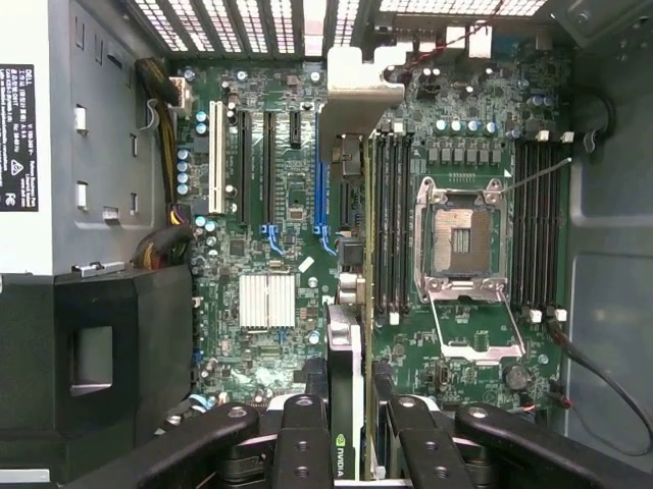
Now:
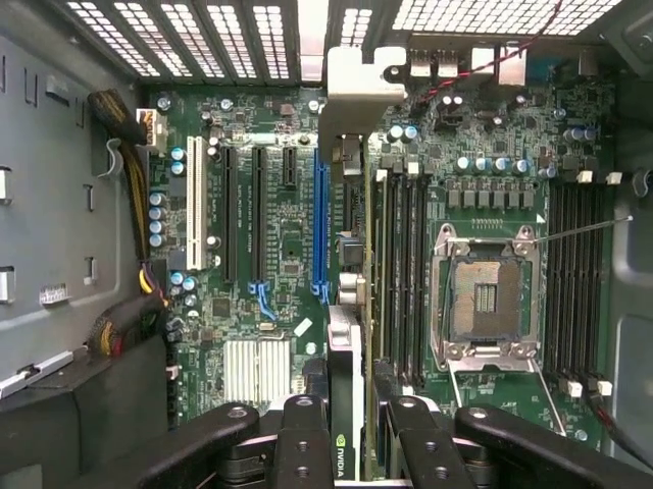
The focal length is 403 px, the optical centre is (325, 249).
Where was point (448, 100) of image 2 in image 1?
[428, 71]
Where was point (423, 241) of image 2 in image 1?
[408, 191]
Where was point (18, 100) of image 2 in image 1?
[91, 58]
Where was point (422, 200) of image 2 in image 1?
[407, 156]
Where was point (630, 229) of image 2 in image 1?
[582, 181]
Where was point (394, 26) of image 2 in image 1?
[381, 8]
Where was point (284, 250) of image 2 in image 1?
[290, 198]
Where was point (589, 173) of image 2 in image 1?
[546, 132]
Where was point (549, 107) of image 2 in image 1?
[514, 79]
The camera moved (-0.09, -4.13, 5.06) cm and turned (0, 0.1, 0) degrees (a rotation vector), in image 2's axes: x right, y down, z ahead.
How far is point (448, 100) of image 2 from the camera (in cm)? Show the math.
Match in image 1: (428, 71)
Lens distortion: small
Without the rotation = (428, 71) rotated by (0, -0.1, 0) degrees = (427, 71)
Shift in y = 71 − 100 = -29 px
Pixels from centre = 71 − 249 = -178 px
Depth = (focal length × move down − pixels from centre × move ahead) / shift = (403 × (-4.13) − (-178) × 5.06) / (-29) = (-1664.39 − (-900.68)) / (-29) = -763.71 / (-29) = 26.3 cm
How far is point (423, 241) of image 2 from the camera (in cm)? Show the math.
Match in image 1: (408, 191)
Lens distortion: small
Without the rotation = (408, 191) rotated by (0, -0.1, 0) degrees = (407, 191)
Shift in y = 191 − 241 = -50 px
Pixels from centre = 191 − 249 = -58 px
Depth = (focal length × move down − pixels from centre × move ahead) / shift = (403 × (-4.13) − (-58) × 5.06) / (-50) = (-1664.39 − (-293.48)) / (-50) = -1370.91 / (-50) = 27.4 cm
